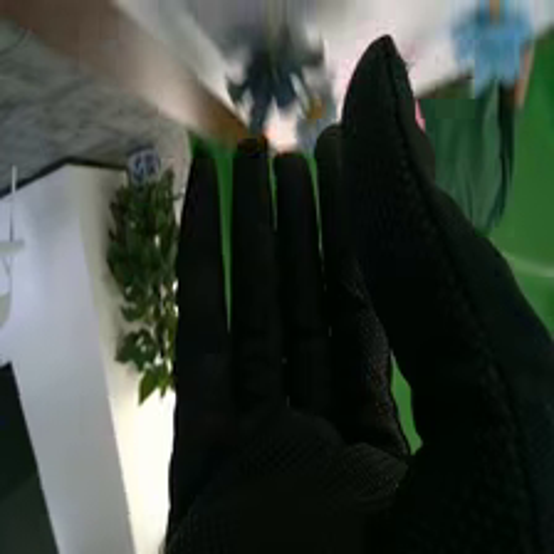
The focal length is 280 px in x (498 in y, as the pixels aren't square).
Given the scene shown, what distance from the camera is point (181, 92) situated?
15.1cm

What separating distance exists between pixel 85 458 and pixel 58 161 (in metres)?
1.352

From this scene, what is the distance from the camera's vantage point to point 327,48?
16.6 cm

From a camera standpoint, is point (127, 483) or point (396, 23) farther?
point (127, 483)

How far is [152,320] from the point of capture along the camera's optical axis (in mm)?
2649

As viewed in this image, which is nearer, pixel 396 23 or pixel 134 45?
pixel 134 45

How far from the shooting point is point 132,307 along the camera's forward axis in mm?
2536

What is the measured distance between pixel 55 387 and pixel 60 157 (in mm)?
1039

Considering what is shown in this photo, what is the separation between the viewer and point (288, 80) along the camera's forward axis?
134mm

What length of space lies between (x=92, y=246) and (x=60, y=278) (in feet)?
0.881

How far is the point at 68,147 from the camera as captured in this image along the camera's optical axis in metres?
2.037

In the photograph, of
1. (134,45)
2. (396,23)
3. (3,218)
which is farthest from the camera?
(3,218)

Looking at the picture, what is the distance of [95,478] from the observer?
7.513 ft

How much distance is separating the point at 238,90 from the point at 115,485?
2.735m

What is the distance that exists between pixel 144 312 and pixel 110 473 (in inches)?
31.52

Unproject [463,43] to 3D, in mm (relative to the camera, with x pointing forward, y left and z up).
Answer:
(195, -130, 92)

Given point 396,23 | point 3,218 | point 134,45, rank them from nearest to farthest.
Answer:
point 134,45
point 396,23
point 3,218

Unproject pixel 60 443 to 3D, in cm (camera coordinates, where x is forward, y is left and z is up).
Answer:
(227.7, 180.2, -78.1)

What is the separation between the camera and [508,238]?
3.689ft

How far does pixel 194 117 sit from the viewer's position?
18.0 cm

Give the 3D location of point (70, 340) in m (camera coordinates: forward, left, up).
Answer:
(2.221, 1.677, -0.293)

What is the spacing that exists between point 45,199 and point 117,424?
1.141m

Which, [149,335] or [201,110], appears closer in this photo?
[201,110]
